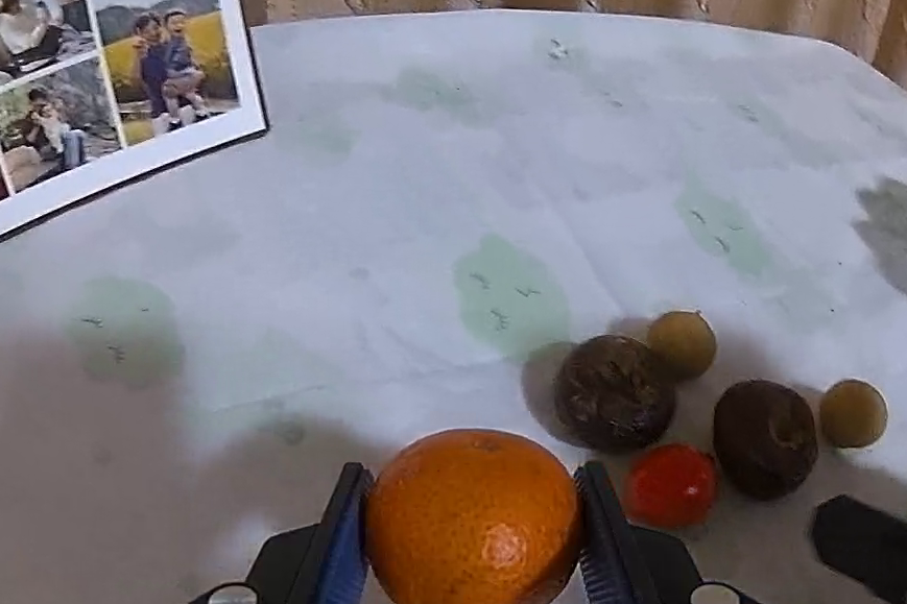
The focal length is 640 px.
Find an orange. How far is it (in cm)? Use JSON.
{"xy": [471, 518], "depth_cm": 9.5}
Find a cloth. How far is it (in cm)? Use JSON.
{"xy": [466, 193], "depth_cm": 30.3}
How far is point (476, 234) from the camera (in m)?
0.282
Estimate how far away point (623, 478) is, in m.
0.198
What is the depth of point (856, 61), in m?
0.553
